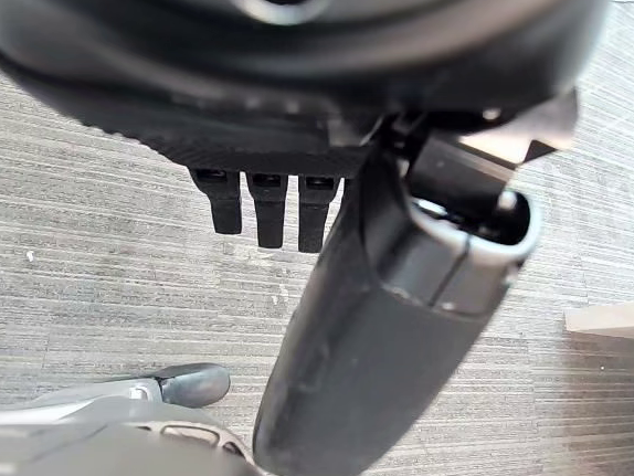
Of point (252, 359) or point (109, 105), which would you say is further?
point (252, 359)

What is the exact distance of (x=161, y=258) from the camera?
0.60 meters

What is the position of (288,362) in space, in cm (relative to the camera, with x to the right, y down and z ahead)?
(-0.7, 3.0, 8.1)

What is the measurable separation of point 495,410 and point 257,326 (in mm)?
526

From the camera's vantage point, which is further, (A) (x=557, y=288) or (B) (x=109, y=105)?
(A) (x=557, y=288)

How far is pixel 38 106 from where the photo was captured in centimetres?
63.1

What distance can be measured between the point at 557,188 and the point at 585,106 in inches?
13.92

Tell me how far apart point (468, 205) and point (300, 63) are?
36mm

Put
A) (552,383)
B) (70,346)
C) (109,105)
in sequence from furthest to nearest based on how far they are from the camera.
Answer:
(552,383), (70,346), (109,105)

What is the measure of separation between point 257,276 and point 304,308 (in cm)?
56.2

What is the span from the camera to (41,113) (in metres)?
0.63

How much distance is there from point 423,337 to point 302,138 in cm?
4.3

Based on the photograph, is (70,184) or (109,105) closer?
(109,105)

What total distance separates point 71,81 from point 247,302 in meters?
0.58

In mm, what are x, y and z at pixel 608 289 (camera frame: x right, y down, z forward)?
(733, 131, 828)

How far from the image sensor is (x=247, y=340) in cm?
58.6

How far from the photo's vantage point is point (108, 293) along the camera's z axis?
0.56 metres

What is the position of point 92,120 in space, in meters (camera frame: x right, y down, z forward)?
(-0.039, -0.020, 0.060)

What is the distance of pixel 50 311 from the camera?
1.757 feet

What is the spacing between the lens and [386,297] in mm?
60

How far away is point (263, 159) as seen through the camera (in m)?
0.08

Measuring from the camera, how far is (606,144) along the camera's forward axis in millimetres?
993

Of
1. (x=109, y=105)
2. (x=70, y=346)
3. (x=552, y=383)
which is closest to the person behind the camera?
(x=109, y=105)
